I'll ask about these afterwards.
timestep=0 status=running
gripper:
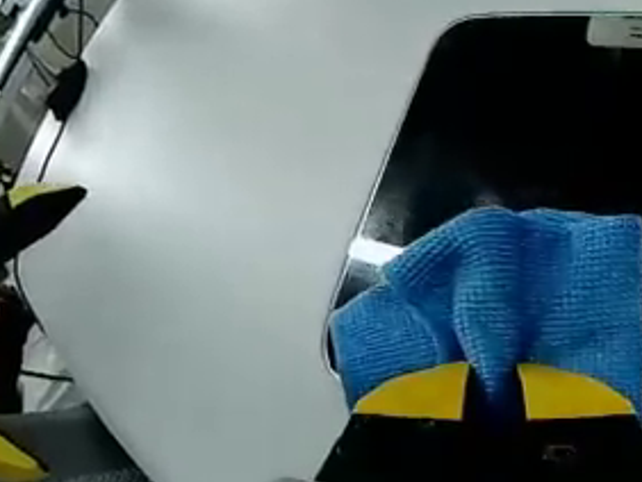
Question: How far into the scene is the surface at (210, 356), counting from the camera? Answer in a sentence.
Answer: From the lens, the surface at (210, 356) is about 22.0 cm away.

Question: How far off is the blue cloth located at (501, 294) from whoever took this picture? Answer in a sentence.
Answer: The estimated depth of the blue cloth located at (501, 294) from the camera is 10.9 cm.

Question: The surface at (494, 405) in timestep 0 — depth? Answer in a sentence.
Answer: Relative to the camera, the surface at (494, 405) in timestep 0 sits at a depth of 10.2 cm.

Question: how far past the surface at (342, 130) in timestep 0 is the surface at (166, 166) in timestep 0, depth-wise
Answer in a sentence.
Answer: Measured from the camera, the surface at (166, 166) in timestep 0 sits behind the surface at (342, 130) in timestep 0 by 9.1 cm.

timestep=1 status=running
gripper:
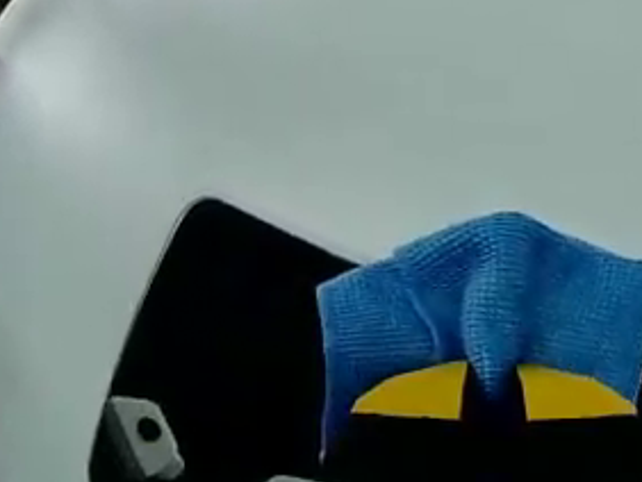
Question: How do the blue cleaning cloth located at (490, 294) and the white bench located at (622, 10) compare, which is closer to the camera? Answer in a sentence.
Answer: Comparing the blue cleaning cloth located at (490, 294) and the white bench located at (622, 10), the smaller distance from the camera belongs to the blue cleaning cloth.

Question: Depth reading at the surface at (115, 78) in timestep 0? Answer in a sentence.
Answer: The depth at the surface at (115, 78) in timestep 0 is 46.8 cm.

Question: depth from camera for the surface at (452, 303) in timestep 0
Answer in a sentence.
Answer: The image puts the surface at (452, 303) in timestep 0 at a depth of 11.9 cm.

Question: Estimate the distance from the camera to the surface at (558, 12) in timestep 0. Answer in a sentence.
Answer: From the lens, the surface at (558, 12) in timestep 0 is about 16.2 cm away.

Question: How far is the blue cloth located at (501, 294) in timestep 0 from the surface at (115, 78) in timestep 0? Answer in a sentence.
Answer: The 3D distance between the blue cloth located at (501, 294) in timestep 0 and the surface at (115, 78) in timestep 0 comes to 48.5 cm.

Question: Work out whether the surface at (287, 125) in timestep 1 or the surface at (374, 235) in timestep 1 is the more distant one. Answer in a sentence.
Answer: Of the surface at (287, 125) in timestep 1 and the surface at (374, 235) in timestep 1, the one with the larger depth is the surface at (287, 125) in timestep 1.

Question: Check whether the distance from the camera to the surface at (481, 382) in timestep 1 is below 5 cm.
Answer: no

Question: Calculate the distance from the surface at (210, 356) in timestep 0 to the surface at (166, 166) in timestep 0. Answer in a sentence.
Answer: As the crow flies, the surface at (210, 356) in timestep 0 to the surface at (166, 166) in timestep 0 is 14.1 cm.

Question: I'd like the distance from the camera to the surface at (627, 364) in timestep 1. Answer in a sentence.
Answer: Along the camera's viewing axis, the surface at (627, 364) in timestep 1 is 10.3 cm out.

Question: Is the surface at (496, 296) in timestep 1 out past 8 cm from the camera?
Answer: yes

